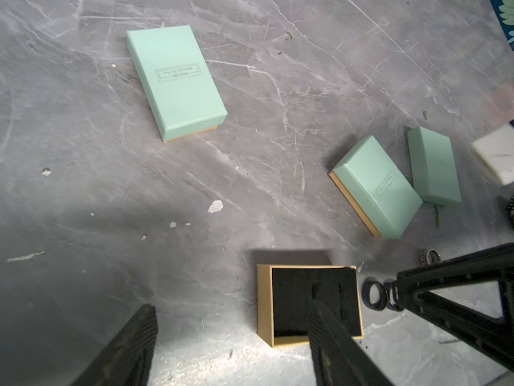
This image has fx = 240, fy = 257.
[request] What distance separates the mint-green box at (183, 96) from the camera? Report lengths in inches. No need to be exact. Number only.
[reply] 7
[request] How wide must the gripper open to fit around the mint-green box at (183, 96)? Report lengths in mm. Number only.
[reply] 50
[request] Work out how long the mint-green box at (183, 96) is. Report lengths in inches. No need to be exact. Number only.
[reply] 3
